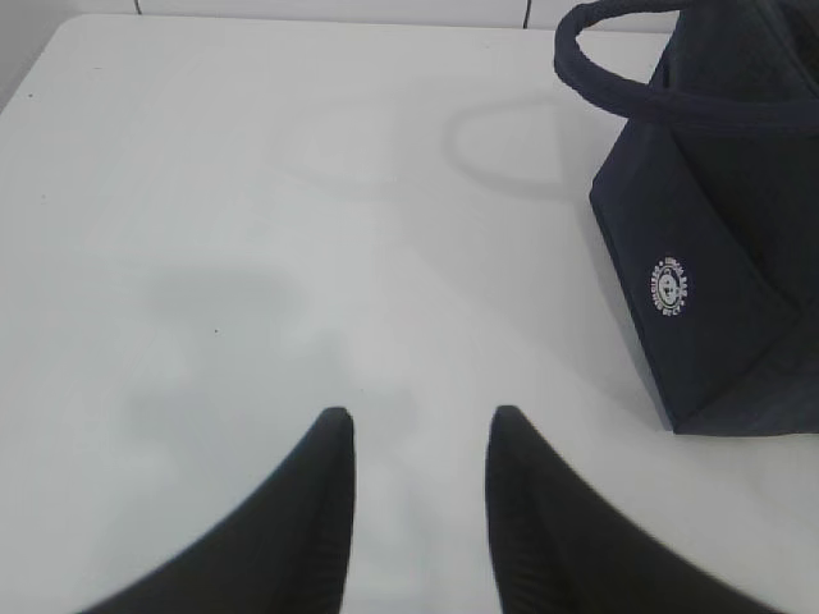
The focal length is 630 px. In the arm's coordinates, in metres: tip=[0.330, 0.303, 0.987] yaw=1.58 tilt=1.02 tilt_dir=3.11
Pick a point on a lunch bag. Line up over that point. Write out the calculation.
Lunch bag: pixel (717, 230)
Spot straight below the gripper: (388, 611)
Gap right in the image ~ 0.119 m
Gap up in the image ~ 0.118 m
Image right, in the arm's axes = (cos(yaw), sin(yaw)) = (cos(1.58), sin(1.58)) = (-0.009, 1.000)
Image up, in the arm's axes = (-sin(yaw), cos(yaw)) = (-1.000, -0.009)
Move = gap right * image right + gap up * image up = 0.119 * (-0.009, 1.000) + 0.118 * (-1.000, -0.009) = (-0.119, 0.118) m
Goal = tip + move = (0.330, 0.303) + (-0.119, 0.118) = (0.211, 0.421) m
Length of the move = sqrt((-0.119)**2 + 0.118**2) = 0.168 m
Already lined up (within 0.02 m)? 0.168 >= 0.02, so no
